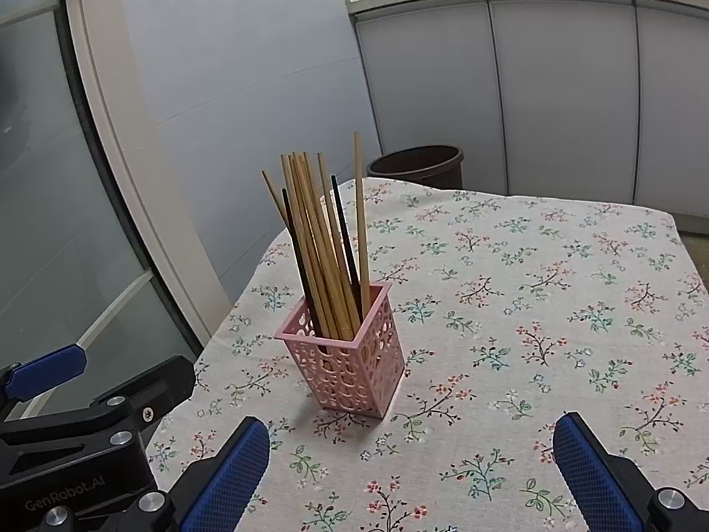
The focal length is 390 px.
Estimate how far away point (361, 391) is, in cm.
32.3
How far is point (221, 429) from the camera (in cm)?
35.2
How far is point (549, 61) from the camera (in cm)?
81.4
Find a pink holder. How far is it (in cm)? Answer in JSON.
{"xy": [354, 376], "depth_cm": 30.7}
